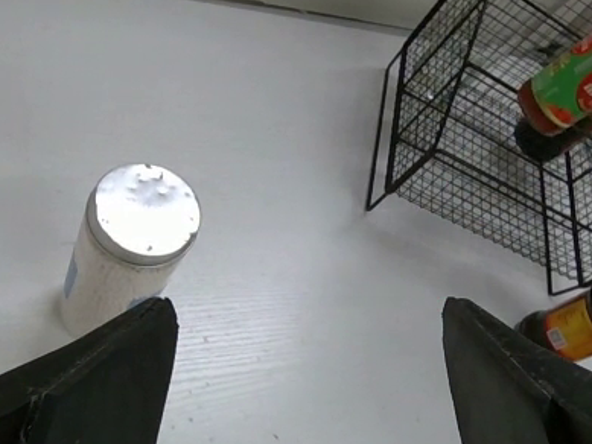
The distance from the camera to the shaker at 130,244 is 30cm.
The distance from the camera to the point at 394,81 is 71cm.
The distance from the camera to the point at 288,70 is 63cm.
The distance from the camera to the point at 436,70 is 64cm.
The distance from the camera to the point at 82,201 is 46cm.
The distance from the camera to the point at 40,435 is 8cm.
